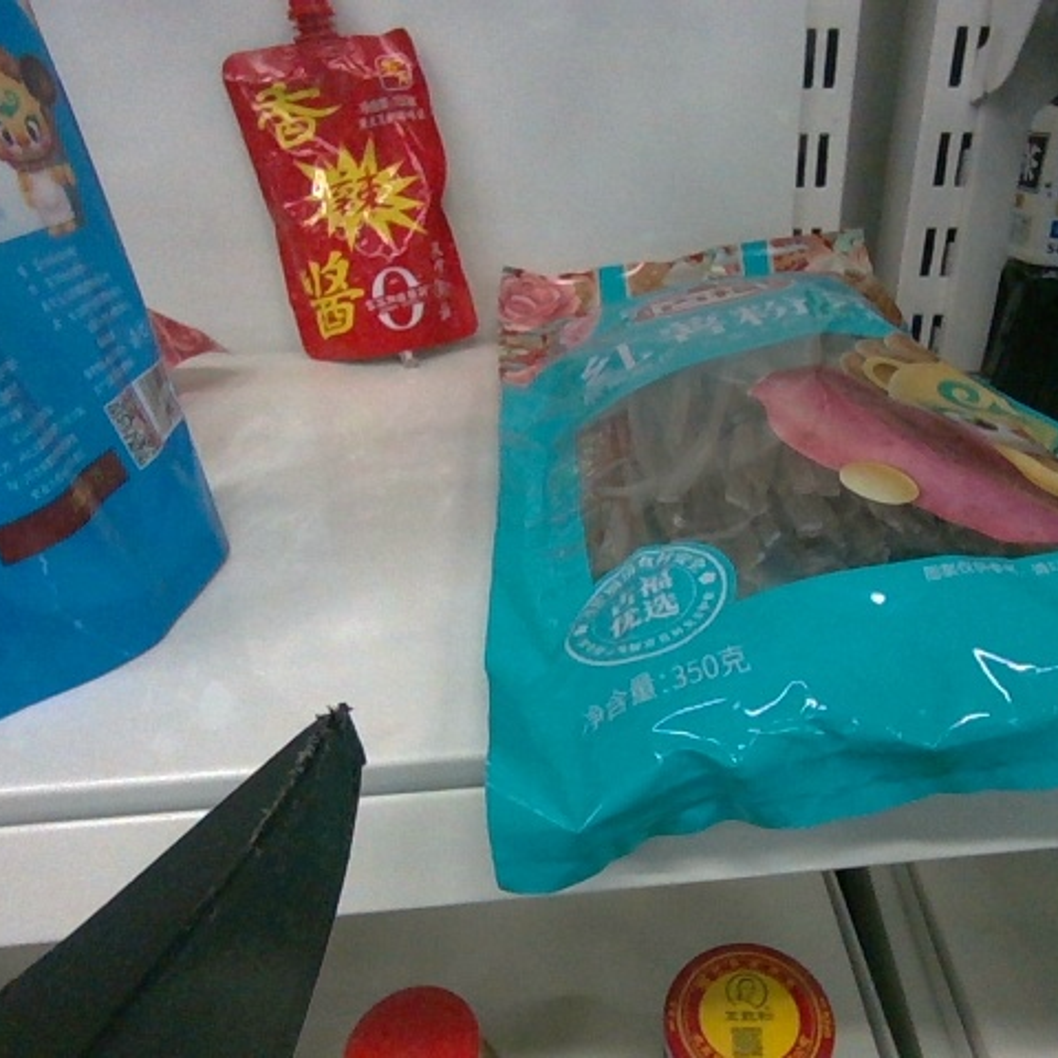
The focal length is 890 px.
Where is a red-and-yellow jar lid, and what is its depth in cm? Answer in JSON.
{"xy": [748, 1003], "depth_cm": 35.0}
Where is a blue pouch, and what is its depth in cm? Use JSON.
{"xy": [34, 375], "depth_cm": 21.7}
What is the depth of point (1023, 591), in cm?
19.6
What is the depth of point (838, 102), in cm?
47.0
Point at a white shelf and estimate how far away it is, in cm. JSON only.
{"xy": [333, 594], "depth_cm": 27.4}
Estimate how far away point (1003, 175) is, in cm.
46.5
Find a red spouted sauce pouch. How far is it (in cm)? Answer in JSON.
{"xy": [351, 199], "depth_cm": 43.6}
